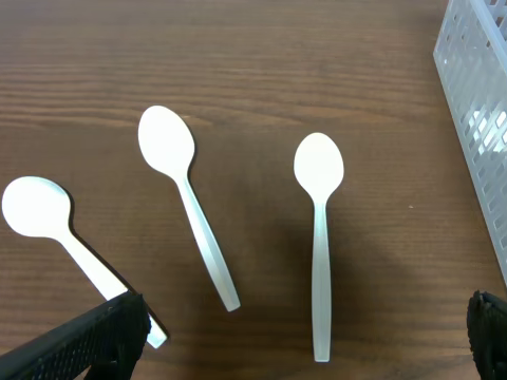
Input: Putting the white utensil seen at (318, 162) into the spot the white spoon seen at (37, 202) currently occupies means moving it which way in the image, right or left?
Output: left
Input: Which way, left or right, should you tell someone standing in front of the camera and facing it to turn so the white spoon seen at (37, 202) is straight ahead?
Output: right
